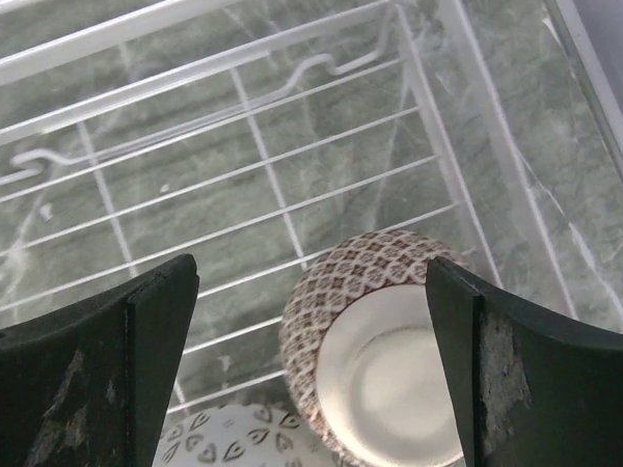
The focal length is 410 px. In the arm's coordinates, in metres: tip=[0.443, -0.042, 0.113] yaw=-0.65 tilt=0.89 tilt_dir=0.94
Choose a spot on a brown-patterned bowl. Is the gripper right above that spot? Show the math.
Brown-patterned bowl: pixel (366, 379)
Going straight down, the gripper lands at: (322, 251)
Error right in the picture ≈ 0.018 m
Error up in the picture ≈ -0.044 m
Picture right, in the arm's axes = (cos(yaw), sin(yaw)) = (cos(-0.65), sin(-0.65)) = (0.796, -0.605)
Picture up, in the arm's axes = (-sin(yaw), cos(yaw)) = (0.605, 0.796)
Move = error right · picture right + error up · picture up = 0.018 · (0.796, -0.605) + (-0.044) · (0.605, 0.796) = (-0.012, -0.046) m
Target = tip + move = (0.443, -0.042) + (-0.012, -0.046) = (0.431, -0.088) m
Distance to move = √((-0.012)² + (-0.046)²) = 0.048 m
Lined up (within 0.02 m)? 0.048 ≥ 0.02, so no
